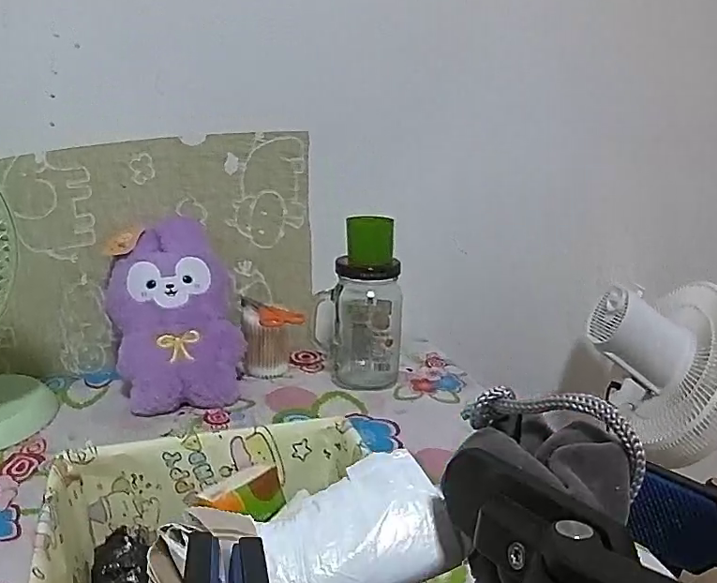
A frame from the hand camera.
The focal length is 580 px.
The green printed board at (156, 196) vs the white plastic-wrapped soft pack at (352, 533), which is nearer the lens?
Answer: The white plastic-wrapped soft pack is nearer the lens.
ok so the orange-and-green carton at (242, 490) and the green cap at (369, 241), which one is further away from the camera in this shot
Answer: The green cap is the farther one.
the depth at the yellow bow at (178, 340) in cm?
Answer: Roughly 57.8 centimeters from the viewpoint.
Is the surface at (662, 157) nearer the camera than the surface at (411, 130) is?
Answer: no
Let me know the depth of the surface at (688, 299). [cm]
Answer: The camera is 82.3 centimeters from the surface at (688, 299).
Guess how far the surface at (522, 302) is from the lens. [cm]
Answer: The depth is 88.4 centimeters.
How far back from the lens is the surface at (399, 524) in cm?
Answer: Around 13.5 centimeters.
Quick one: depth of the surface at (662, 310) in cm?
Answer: It's about 84.9 centimeters away.
